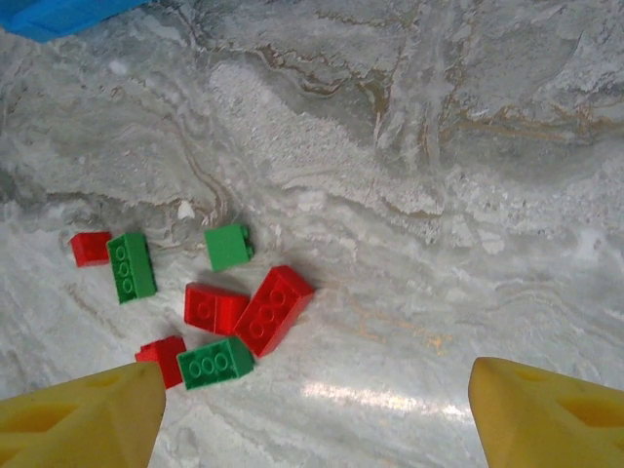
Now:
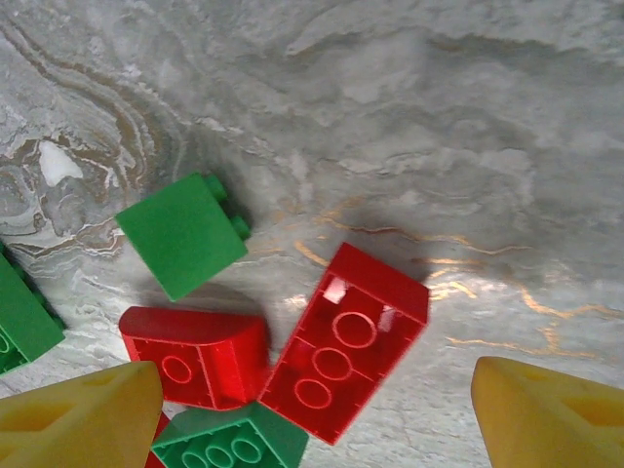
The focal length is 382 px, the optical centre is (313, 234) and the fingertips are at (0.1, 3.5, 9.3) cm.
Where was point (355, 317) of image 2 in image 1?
[278, 292]
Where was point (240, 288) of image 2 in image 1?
[243, 282]
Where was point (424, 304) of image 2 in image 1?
[309, 293]
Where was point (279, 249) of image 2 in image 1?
[263, 265]
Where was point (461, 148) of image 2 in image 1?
[334, 235]
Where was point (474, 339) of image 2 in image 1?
[333, 323]
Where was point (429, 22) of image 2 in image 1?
[328, 188]
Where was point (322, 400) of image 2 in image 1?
[259, 333]
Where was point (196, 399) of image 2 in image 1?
[207, 327]
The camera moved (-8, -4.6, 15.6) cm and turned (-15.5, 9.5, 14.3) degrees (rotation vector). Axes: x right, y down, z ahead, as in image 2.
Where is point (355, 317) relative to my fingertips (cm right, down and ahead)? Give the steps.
In image 1: (278, 292)
Lens distortion: small
Corrected for the turn = (278, 292) rotated by (15.5, -9.5, -14.3) degrees = (216, 204)
Disparity in x = 216 − 355 = -139 px
Pixels from centre = 216 − 313 = -97 px
Depth = (focal length × move right − pixels from centre × move ahead) / disparity = (382 × (-8) − (-97) × 15.6) / (-139) = (-3056 − (-1513.2)) / (-139) = -1542.8 / (-139) = 11.1 cm
Right of the camera = (x − centre x) × depth / focal length = (355 − 313) × 11.1 / 382 = 1.2 cm
Down from the camera = (y − centre y) × depth / focal length = (317 − 234) × 11.1 / 382 = 2.4 cm
Offset = (right, down, depth) − fingertips = (1.2, 2.4, 11.1) − (0.1, 3.5, 9.3) = (1.1, -1.1, 1.8) cm
Would the fingertips close on that exact spot? no
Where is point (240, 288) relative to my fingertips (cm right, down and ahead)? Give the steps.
In image 1: (243, 282)
Lens distortion: small
Corrected for the turn = (243, 282) rotated by (15.5, -9.5, -14.3) degrees = (177, 203)
Disparity in y = 203 − 288 = -85 px
Pixels from centre = 203 − 234 = -31 px
Depth = (focal length × move down − pixels from centre × move ahead) / disparity = (382 × (-4.6) − (-31) × 15.6) / (-85) = (-1757.2 − (-483.6)) / (-85) = -1273.6 / (-85) = 15.0 cm
Right of the camera = (x − centre x) × depth / focal length = (240 − 313) × 15.0 / 382 = -2.9 cm
Down from the camera = (y − centre y) × depth / focal length = (288 − 234) × 15.0 / 382 = 2.1 cm
Offset = (right, down, depth) − fingertips = (-2.9, 2.1, 15.0) − (0.1, 3.5, 9.3) = (-3.0, -1.4, 5.7) cm
Would the fingertips close on that exact spot? no
